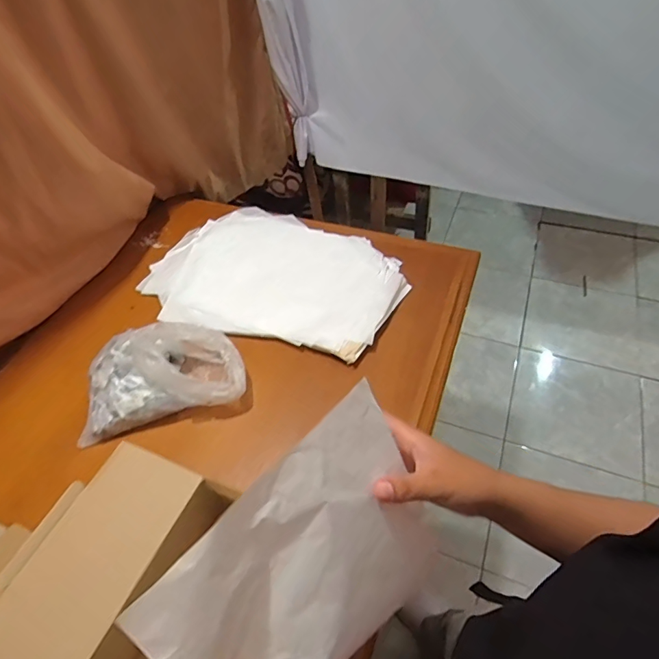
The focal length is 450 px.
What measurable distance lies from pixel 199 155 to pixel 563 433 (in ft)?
4.61

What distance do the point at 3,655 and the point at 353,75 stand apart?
4.303ft

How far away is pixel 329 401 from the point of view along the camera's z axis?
0.76 m

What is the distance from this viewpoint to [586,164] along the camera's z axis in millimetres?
1081

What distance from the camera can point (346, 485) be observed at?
1.037 ft

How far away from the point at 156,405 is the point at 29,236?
395 mm

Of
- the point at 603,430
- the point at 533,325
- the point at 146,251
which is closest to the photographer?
the point at 146,251

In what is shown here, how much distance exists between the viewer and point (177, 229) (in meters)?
1.07

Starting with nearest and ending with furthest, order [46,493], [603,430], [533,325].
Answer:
[46,493] → [603,430] → [533,325]

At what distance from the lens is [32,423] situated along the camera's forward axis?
29.62 inches

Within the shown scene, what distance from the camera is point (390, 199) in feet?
6.47

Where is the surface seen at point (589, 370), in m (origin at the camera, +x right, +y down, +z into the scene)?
(0.950, 0.151, 1.639)

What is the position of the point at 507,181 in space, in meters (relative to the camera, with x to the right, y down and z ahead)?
(0.488, -0.404, 1.227)

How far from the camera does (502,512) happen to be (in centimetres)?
37.4

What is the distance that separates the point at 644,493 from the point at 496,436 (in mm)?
444

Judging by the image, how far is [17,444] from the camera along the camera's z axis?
727 mm

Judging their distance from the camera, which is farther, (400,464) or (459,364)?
(459,364)

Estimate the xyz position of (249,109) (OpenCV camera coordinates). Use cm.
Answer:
(-21.7, -59.3, 120.9)

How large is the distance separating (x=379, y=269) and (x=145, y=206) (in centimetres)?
58.2

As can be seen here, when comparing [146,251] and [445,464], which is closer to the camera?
[445,464]

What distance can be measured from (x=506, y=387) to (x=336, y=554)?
143.4cm

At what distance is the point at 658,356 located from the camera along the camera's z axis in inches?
64.66

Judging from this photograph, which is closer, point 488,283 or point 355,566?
point 355,566
